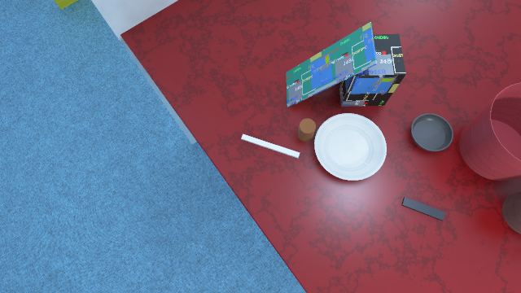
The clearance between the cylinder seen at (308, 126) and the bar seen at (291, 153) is 3.2 cm.
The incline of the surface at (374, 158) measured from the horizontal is 33 degrees.
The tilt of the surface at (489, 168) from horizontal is 83 degrees.
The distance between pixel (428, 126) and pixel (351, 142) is 18.7 cm.
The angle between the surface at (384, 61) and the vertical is 90 degrees.
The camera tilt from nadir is 19 degrees.
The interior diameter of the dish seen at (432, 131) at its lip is 8.8 cm.
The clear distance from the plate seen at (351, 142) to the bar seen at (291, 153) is 3.7 cm.
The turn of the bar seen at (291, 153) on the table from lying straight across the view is 20 degrees.
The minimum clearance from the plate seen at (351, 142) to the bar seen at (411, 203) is 8.2 cm.
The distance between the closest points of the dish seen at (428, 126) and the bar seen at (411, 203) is 11.9 cm.
